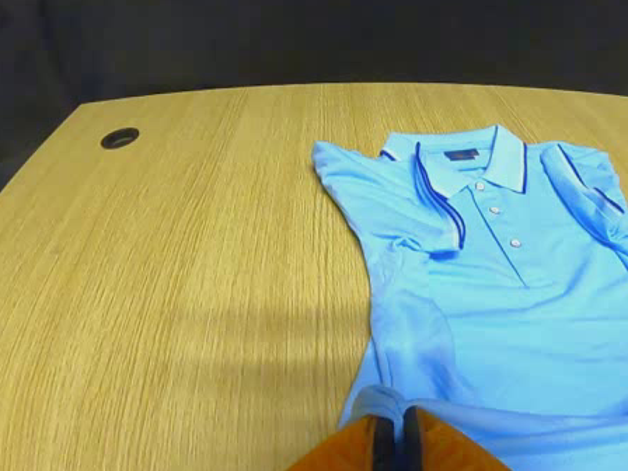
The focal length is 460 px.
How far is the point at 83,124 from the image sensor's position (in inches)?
24.20

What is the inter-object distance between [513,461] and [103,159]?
55.3cm

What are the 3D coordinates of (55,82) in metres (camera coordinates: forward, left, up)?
(0.606, 0.436, 0.273)

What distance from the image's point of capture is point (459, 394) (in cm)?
24.9

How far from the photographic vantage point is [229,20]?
0.553 meters

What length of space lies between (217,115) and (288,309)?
1.232ft

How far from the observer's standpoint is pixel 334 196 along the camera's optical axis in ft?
1.350

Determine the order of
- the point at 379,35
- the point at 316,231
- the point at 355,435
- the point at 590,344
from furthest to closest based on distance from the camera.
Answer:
the point at 379,35 > the point at 316,231 > the point at 590,344 > the point at 355,435

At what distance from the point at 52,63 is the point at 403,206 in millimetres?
612

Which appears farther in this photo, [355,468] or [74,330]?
[74,330]

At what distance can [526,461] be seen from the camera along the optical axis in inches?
5.93

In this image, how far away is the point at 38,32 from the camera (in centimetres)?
52.7

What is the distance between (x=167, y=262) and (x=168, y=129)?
276 millimetres

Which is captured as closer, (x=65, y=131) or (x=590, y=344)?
(x=590, y=344)

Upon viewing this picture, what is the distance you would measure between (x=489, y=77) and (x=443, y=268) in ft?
1.453

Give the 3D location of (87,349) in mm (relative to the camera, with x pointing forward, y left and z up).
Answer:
(304, 177, -98)

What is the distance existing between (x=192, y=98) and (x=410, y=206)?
433 mm

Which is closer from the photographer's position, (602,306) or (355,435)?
(355,435)

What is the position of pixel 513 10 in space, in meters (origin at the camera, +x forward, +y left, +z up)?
(0.504, -0.264, 0.359)

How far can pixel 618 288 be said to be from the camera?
30.9 cm

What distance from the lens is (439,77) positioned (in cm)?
62.2

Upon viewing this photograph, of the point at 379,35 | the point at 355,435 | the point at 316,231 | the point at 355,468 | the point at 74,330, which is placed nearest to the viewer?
the point at 355,468

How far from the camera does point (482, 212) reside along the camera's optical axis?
1.301 ft
